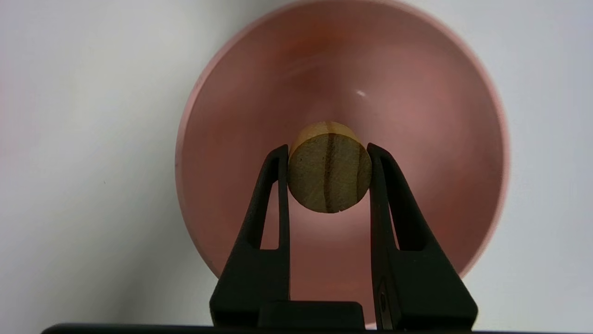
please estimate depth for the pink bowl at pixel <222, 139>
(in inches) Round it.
approx. 6 inches
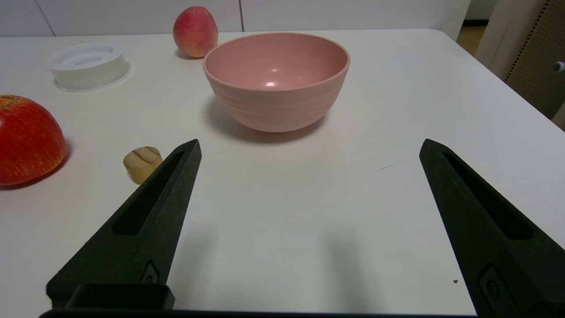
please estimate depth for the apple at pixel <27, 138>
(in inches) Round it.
approx. 10 inches
